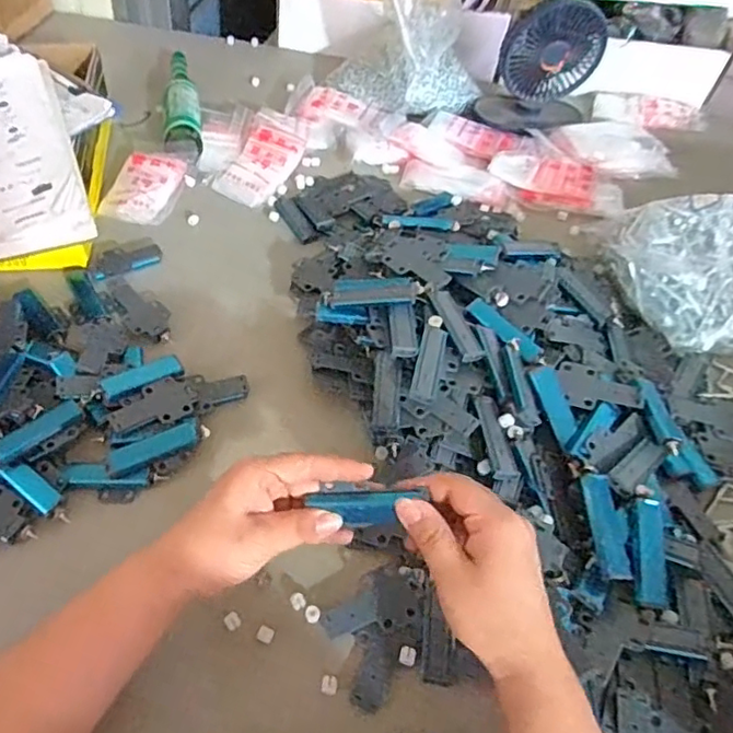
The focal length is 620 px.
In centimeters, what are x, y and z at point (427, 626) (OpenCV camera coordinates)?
(4.0, 18.5, 44.6)

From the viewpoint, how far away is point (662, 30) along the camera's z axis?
0.97 meters

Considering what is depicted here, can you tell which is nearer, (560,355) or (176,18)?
(560,355)

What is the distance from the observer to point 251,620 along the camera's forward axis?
42.9 centimetres

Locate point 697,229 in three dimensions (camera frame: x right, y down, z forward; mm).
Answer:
(319, -135, 667)

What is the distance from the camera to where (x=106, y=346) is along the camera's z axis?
1.784 feet

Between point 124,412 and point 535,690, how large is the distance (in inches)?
13.93

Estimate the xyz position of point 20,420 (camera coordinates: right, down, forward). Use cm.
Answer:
(-28.5, 4.5, 46.9)

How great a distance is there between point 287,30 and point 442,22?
26.3 cm

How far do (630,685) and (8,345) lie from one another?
1.837 ft

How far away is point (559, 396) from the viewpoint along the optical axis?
550 mm

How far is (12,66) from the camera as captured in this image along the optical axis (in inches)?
24.90

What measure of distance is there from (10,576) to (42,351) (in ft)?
0.66

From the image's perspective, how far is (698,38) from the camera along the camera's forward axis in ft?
3.17

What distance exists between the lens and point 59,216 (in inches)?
19.37

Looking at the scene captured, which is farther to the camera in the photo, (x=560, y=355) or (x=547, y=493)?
(x=560, y=355)

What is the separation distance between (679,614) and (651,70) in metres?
0.77

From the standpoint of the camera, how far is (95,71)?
2.372ft

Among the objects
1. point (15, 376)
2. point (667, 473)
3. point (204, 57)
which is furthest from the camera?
point (204, 57)

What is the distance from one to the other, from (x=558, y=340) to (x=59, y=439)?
1.495ft

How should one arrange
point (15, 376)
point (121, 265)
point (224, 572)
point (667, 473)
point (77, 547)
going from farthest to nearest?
point (121, 265) > point (667, 473) > point (15, 376) > point (77, 547) > point (224, 572)

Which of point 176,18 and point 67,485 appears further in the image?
point 176,18

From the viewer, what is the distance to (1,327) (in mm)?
542
